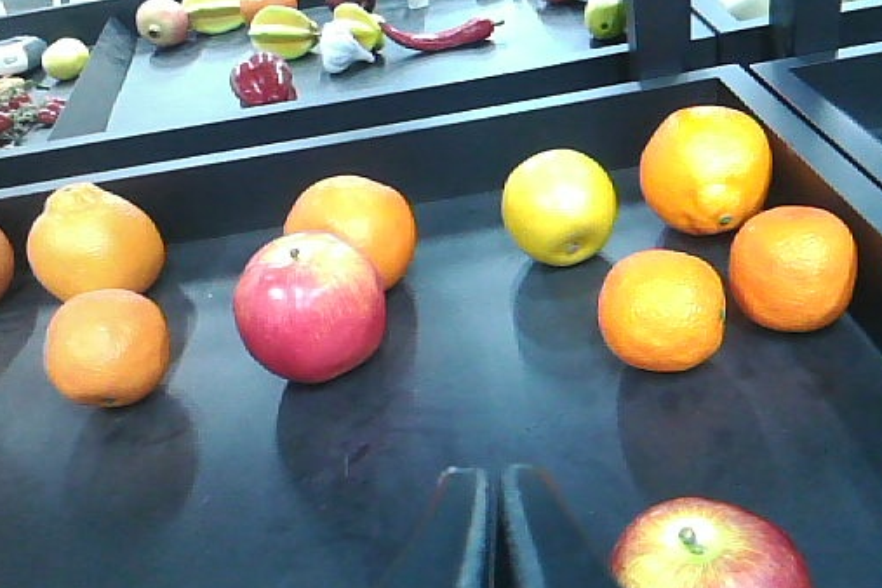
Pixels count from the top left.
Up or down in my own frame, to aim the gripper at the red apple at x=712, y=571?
In the end effector's frame, the vertical direction toward the red apple at x=712, y=571 is down.
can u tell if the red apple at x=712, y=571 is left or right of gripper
The side of the gripper that the red apple at x=712, y=571 is on is the right.
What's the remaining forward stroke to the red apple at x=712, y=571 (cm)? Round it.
For the fingertips to be even with the red apple at x=712, y=571, the arm must advance 15 centimetres.
